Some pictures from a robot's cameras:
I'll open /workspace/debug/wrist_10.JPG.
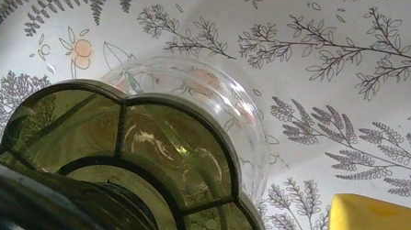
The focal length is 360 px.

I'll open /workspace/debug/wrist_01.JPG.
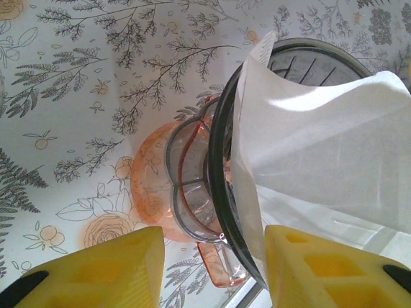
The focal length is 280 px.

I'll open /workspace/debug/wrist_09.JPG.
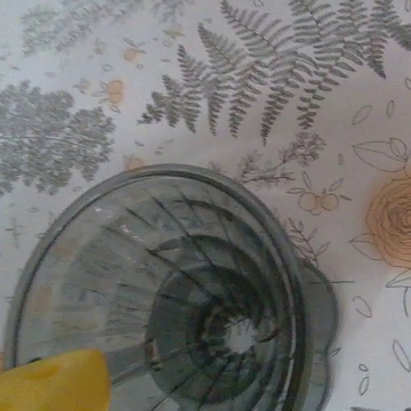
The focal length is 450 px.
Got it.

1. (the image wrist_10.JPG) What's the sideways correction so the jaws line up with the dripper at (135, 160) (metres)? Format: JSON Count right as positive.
{"right_m": -0.021}
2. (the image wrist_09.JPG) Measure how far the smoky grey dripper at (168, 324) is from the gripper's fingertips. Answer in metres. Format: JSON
{"answer_m": 0.103}
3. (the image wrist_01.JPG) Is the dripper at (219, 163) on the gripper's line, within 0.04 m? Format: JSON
{"answer": true}
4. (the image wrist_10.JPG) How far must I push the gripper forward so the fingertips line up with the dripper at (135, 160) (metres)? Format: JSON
{"answer_m": 0.017}
